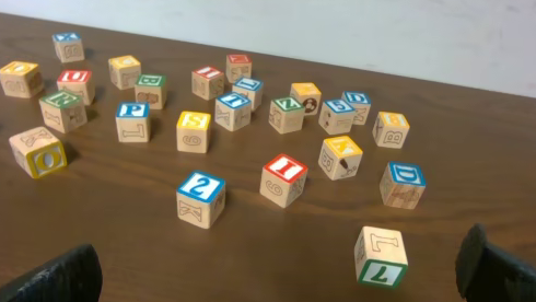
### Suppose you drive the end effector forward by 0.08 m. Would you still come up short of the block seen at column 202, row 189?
Yes.

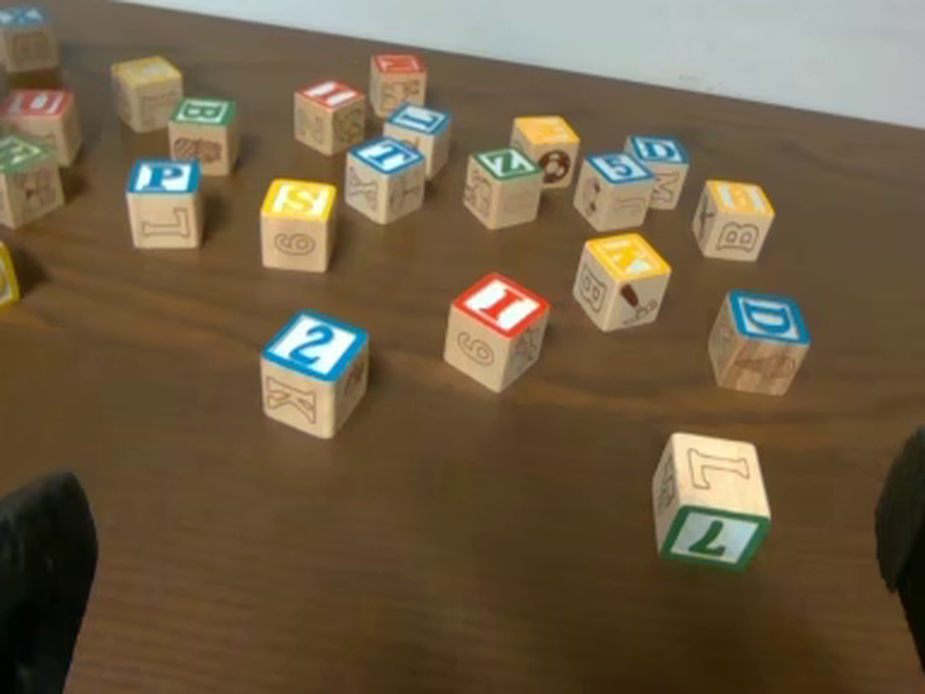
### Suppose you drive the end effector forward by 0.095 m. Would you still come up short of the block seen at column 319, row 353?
Yes.

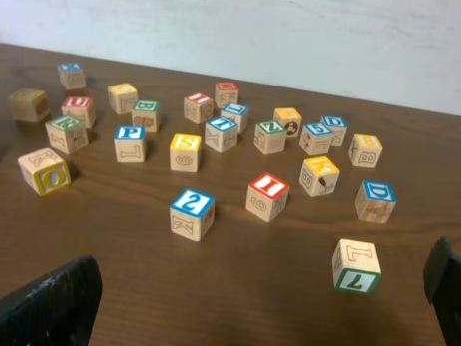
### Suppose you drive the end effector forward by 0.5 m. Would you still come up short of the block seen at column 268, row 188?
No.

